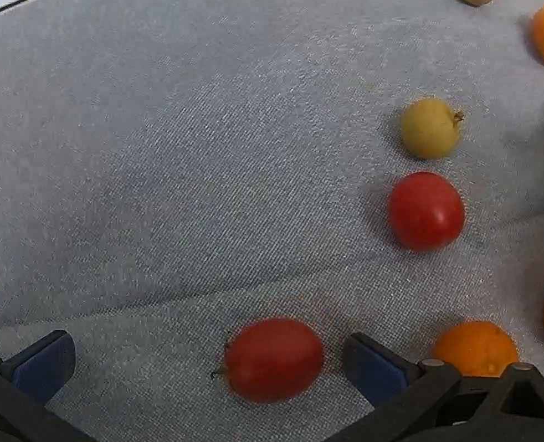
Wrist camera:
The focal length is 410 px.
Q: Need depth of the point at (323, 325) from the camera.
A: Approximately 0.151 m.
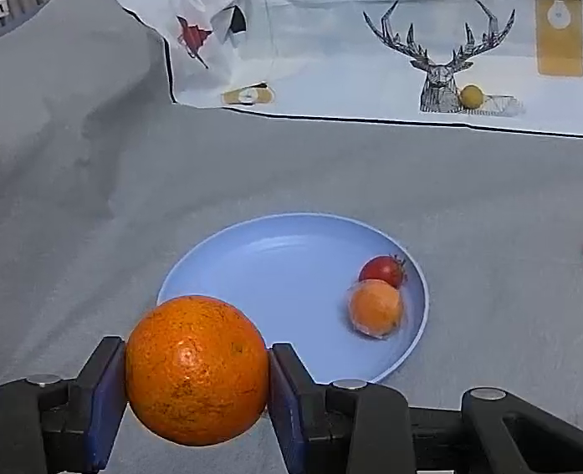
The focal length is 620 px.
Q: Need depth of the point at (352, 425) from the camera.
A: Approximately 0.090 m.
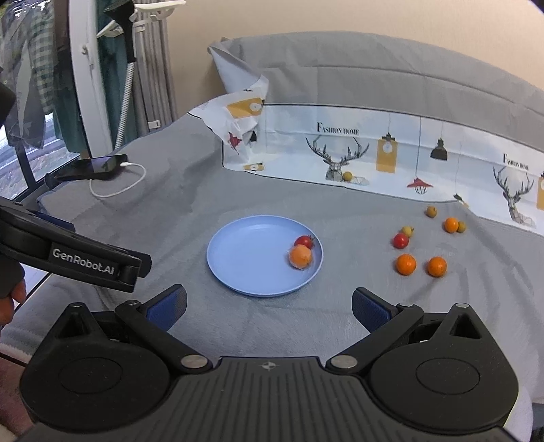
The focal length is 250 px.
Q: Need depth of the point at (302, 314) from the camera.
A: Approximately 0.345 m.
